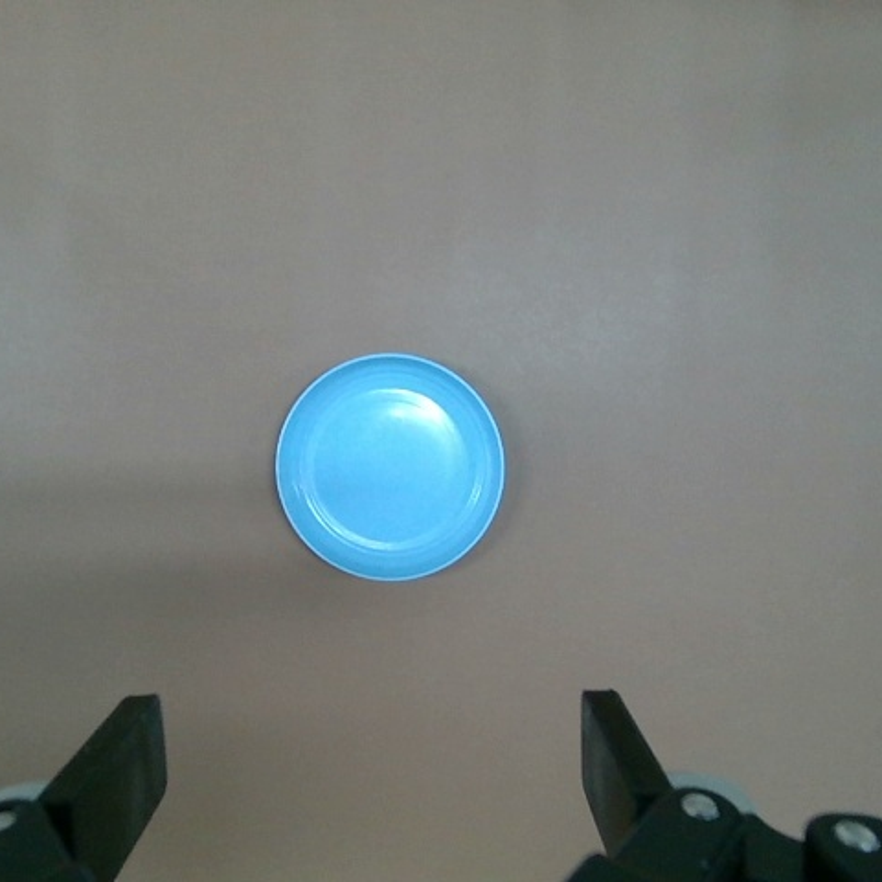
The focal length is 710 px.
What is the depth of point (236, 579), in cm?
64.7
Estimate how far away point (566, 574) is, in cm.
64.4
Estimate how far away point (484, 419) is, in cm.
61.5
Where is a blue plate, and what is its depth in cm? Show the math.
Position in the image: (390, 445)
Opposite edges: (276, 467), (504, 467)
Span in the image = 504 - 276 = 228 px
Real span ~ 19.7 cm
Distance = focal length * real span / span in the image = 710 * 19.7 / 228 = 61.3 cm
